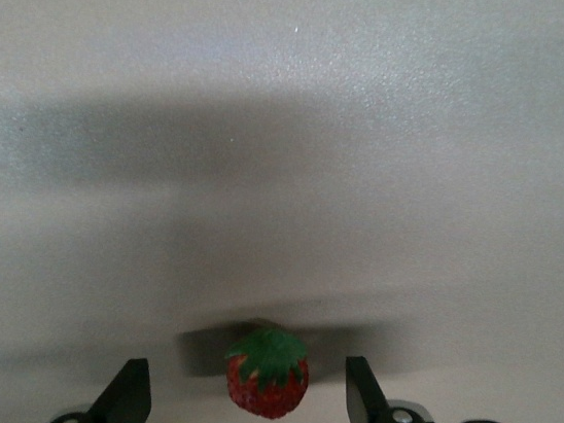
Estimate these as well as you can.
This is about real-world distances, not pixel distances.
> What is the direct line distance between the spot at pixel [436, 303] and the spot at pixel [278, 395]? Reply in plain English.
Close to 7.3 cm.
> Estimate the distance between the camera and the spot at pixel [278, 395]. Reply in plain English.
Roughly 14.3 cm from the viewpoint.
> How far does the camera sit from the spot at pixel [382, 302]? Reply in plain English.
Estimated at 16.1 cm.
> From the camera, how far is the spot at pixel [393, 319]? Reply in plain English.
Estimated at 16.3 cm.
> Under 20 cm from the camera, the spot at pixel [495, 102]?
yes
> Give me the depth of the spot at pixel [468, 183]. Reply in plain English.
The spot at pixel [468, 183] sits about 15.0 cm away.
> I want to know how far the spot at pixel [34, 393] is from the camera. Reply in plain English.
The depth is 16.7 cm.
> Depth of the spot at pixel [436, 303] from the viewer? Reply in plain English.
Approximately 16.1 cm.
